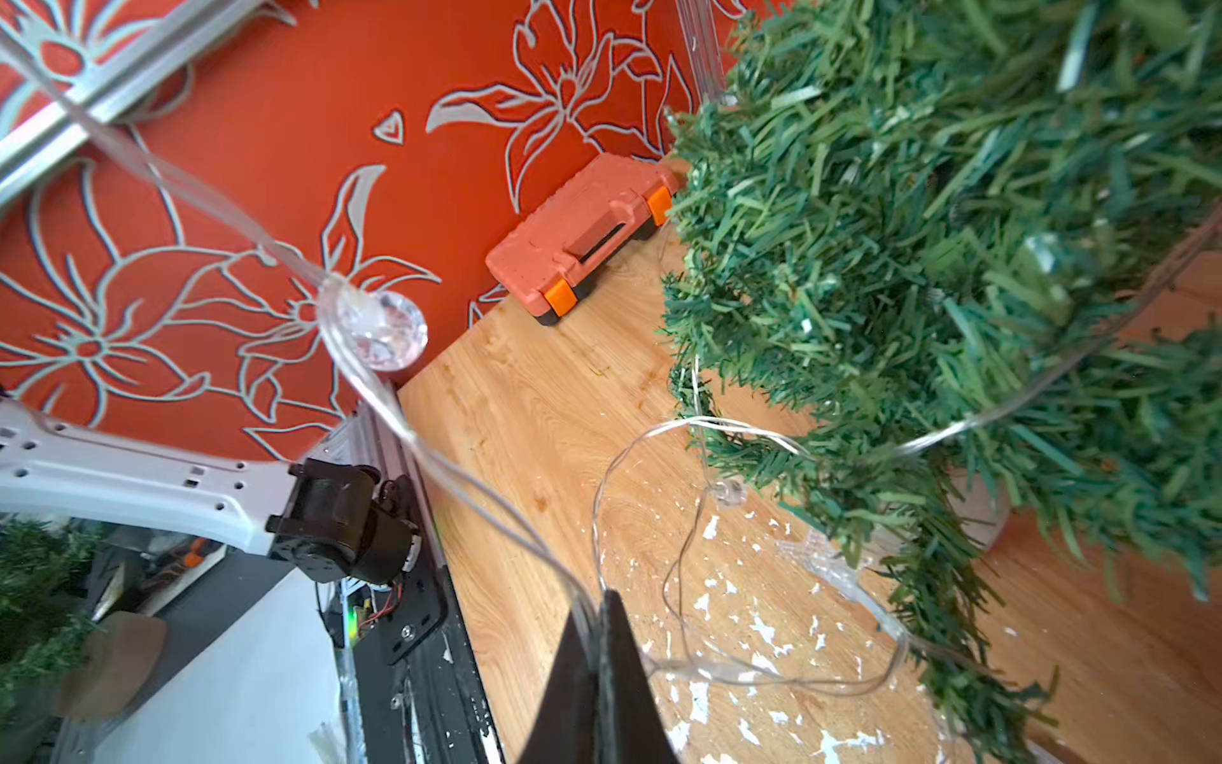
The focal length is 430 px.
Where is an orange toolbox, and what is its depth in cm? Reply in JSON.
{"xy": [582, 239], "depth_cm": 59.7}
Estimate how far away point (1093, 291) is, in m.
0.089
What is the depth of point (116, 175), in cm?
45.7
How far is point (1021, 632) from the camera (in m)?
0.250
